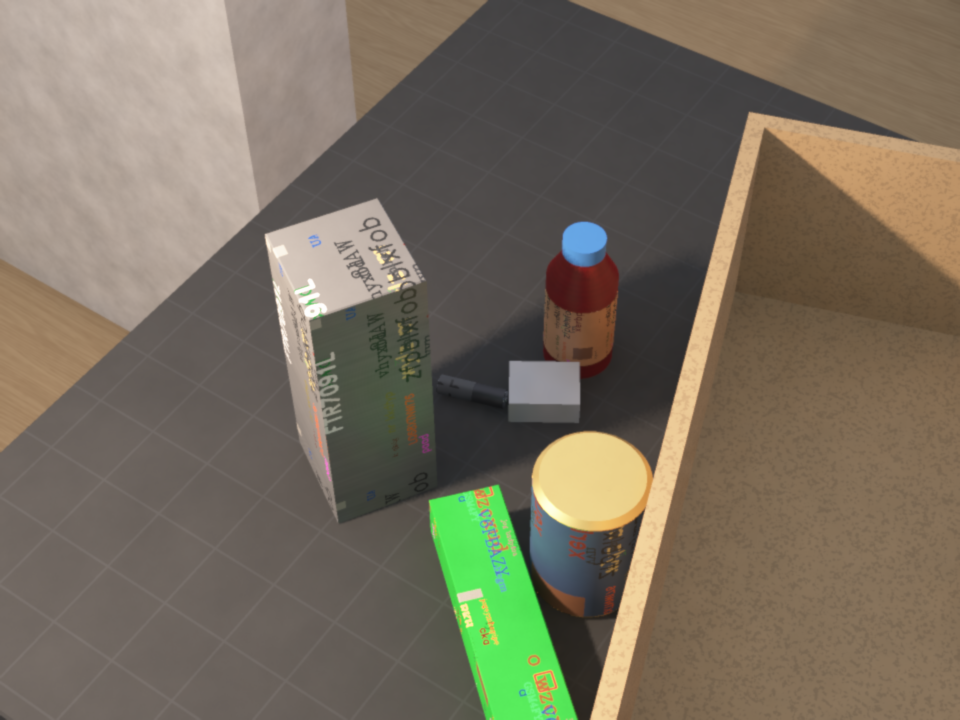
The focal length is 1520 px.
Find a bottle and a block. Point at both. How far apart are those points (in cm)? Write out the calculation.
Bottle: pixel (581, 301), depth ≈ 105.4 cm
Block: pixel (544, 391), depth ≈ 108.5 cm
Difference across the image ≈ 6.7 cm
Depth difference = 108.5 − 105.4 = 3.1 cm
Total distance = √(difference across the image² + depth difference²) = √(6.7² + 3.1²) = 7.4 cm
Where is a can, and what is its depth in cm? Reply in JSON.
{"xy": [586, 521], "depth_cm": 90.9}
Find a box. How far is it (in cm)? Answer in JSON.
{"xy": [357, 356], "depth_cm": 91.9}
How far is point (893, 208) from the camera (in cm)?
106.2
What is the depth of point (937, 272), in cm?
109.6
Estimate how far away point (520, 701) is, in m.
0.913
